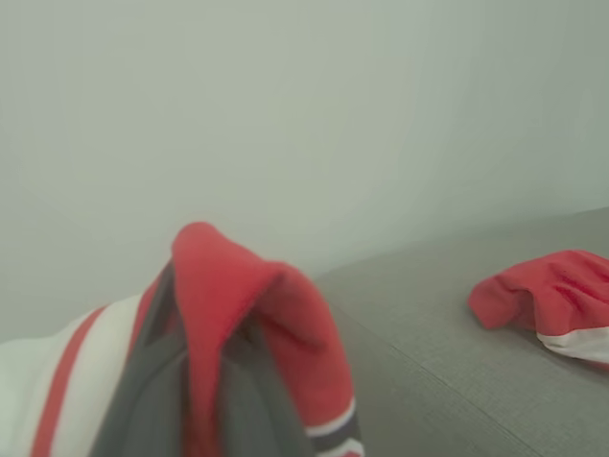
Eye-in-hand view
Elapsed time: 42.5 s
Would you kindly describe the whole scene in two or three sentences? Red, white and dark fabric appears close to the camera at the lower left, partly out of focus. Behind it is a grey surface with a visible line running across it, and a crumpled red and white cloth rests on it at the right. A plain, pale wall fills the background.
Estimate the distance that separates the red garment at (581, 308) and the spot at pixel (58, 136). ~610 mm.
Kindly provide the distance between the spot at pixel (40, 203) and the spot at pixel (594, 96). ~1229 mm.
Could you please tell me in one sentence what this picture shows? A blurry close-up of red, white and dark fabric fills the lower left, with another piece of red and white cloth lying on a grey surface to the right.
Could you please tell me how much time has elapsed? 42.5 seconds
